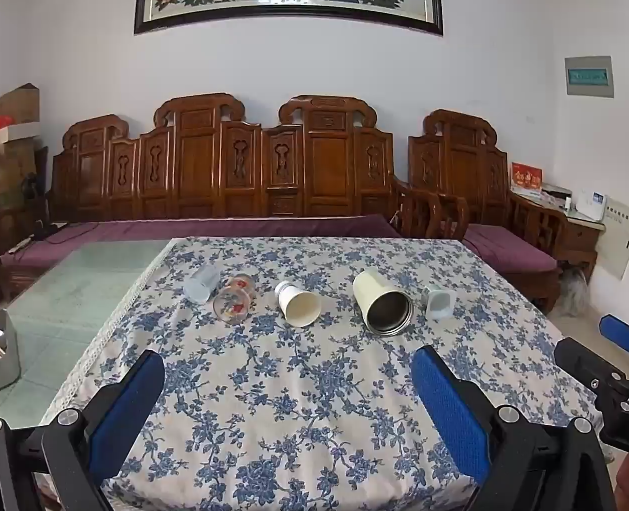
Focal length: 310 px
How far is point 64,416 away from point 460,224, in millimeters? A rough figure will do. 1250 mm
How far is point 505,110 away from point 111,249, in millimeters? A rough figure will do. 2263 mm
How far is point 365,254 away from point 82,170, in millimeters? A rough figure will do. 1759 mm
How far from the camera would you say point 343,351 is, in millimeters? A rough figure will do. 499 mm
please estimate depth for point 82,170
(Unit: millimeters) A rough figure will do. 1459 mm
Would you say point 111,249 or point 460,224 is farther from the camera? point 460,224
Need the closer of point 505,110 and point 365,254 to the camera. point 365,254
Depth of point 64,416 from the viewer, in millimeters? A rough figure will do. 57 mm
